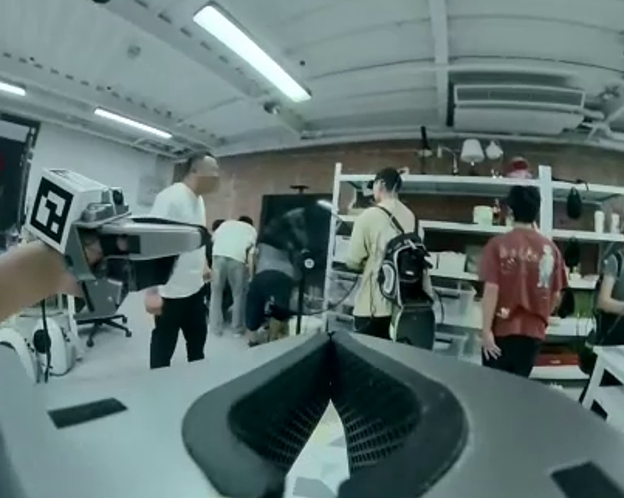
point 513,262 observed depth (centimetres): 99.2
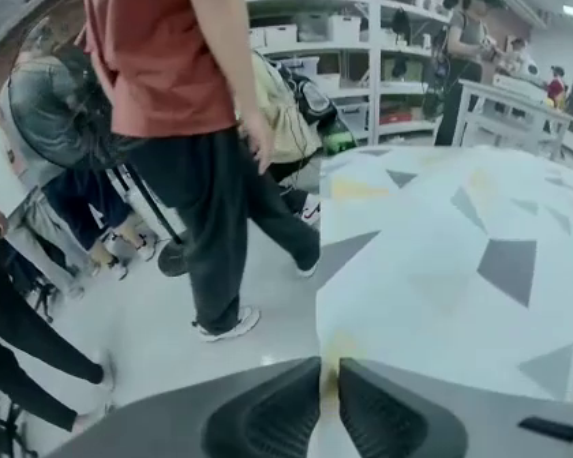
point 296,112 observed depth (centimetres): 98.5
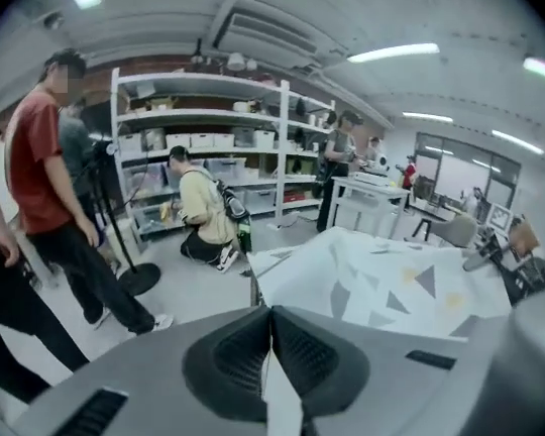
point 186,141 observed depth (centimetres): 145.2
